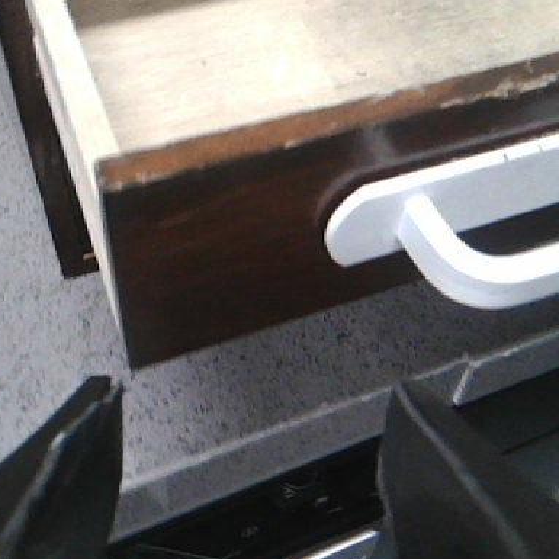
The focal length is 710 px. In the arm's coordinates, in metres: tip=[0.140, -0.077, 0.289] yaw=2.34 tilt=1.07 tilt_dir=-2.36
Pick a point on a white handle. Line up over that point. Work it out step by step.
White handle: pixel (417, 211)
Where the gripper would land: below the picture
Gap right in the picture ≈ 0.041 m
Gap up in the picture ≈ 0.071 m
Picture right, in the arm's axes = (cos(yaw), sin(yaw)) = (cos(2.34), sin(2.34)) = (-0.696, 0.718)
Picture up, in the arm's axes = (-sin(yaw), cos(yaw)) = (-0.718, -0.696)
Move = gap right · picture right + gap up · picture up = 0.041 · (-0.696, 0.718) + 0.071 · (-0.718, -0.696) = (-0.080, -0.020) m
Target = tip + move = (0.140, -0.077) + (-0.080, -0.020) = (0.060, -0.097) m
Length of the move = √((-0.080)² + (-0.020)²) = 0.082 m
Lined up before moving (within 0.02 m)? 0.082 ≥ 0.02, so no
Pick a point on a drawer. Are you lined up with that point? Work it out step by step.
Drawer: pixel (238, 64)
Where the gripper would land: below the picture
Gap right in the picture ≈ -0.009 m
Gap up in the picture ≈ 0.195 m
Picture right, in the arm's axes = (cos(yaw), sin(yaw)) = (cos(2.34), sin(2.34)) = (-0.696, 0.718)
Picture up, in the arm's axes = (-sin(yaw), cos(yaw)) = (-0.718, -0.696)
Move = gap right · picture right + gap up · picture up = -0.009 · (-0.696, 0.718) + 0.195 · (-0.718, -0.696) = (-0.134, -0.142) m
Target = tip + move = (0.140, -0.077) + (-0.134, -0.142) = (0.006, -0.219) m
Length of the move = √((-0.134)² + (-0.142)²) = 0.195 m
Lined up (within 0.02 m)? 0.195 ≥ 0.02, so no
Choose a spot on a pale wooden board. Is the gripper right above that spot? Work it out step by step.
Pale wooden board: pixel (259, 13)
Where the gripper would land: below the picture
Gap right in the picture ≈ -0.001 m
Gap up in the picture ≈ 0.232 m
Picture right, in the arm's axes = (cos(yaw), sin(yaw)) = (cos(2.34), sin(2.34)) = (-0.696, 0.718)
Picture up, in the arm's axes = (-sin(yaw), cos(yaw)) = (-0.718, -0.696)
Move = gap right · picture right + gap up · picture up = -0.001 · (-0.696, 0.718) + 0.232 · (-0.718, -0.696) = (-0.166, -0.162) m
Target = tip + move = (0.140, -0.077) + (-0.166, -0.162) = (-0.026, -0.239) m
Length of the move = √((-0.166)² + (-0.162)²) = 0.232 m
Lined up (within 0.02 m)? 0.232 ≥ 0.02, so no
